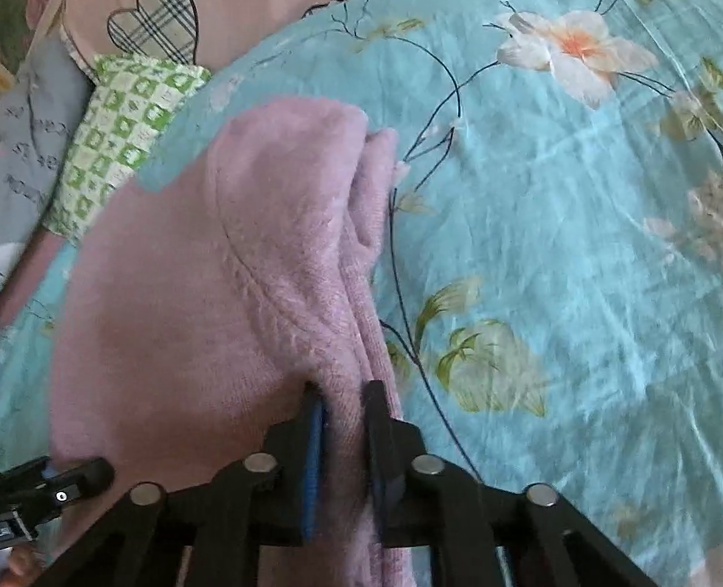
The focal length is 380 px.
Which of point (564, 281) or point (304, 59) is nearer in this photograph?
point (564, 281)

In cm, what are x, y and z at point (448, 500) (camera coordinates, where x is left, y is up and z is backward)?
(-1.8, -4.1, -6.6)

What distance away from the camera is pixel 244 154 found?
0.628ft

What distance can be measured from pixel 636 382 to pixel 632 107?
0.15 metres

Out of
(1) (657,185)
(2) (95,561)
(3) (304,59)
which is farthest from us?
(3) (304,59)

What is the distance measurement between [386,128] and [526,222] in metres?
0.12

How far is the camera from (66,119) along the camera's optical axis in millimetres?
440

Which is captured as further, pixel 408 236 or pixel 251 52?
pixel 251 52

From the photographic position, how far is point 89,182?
0.45 meters

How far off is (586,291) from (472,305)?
1.75 inches

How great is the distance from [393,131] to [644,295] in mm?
156

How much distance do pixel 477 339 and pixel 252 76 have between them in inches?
15.04

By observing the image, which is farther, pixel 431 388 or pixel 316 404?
pixel 431 388

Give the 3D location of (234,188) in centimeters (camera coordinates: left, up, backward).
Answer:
(6.3, 5.3, -17.7)

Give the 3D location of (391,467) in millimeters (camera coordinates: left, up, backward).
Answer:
(-7, -39, -79)

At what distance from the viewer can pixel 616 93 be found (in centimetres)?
15.3

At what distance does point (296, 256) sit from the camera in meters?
0.14

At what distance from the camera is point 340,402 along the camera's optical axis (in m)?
0.11

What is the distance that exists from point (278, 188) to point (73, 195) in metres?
0.52

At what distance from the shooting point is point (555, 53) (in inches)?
7.02

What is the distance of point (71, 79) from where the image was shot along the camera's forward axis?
43.3 cm

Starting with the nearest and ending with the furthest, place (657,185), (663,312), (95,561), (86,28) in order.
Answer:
(95,561) < (663,312) < (657,185) < (86,28)

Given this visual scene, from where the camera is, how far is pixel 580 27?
17.5 cm
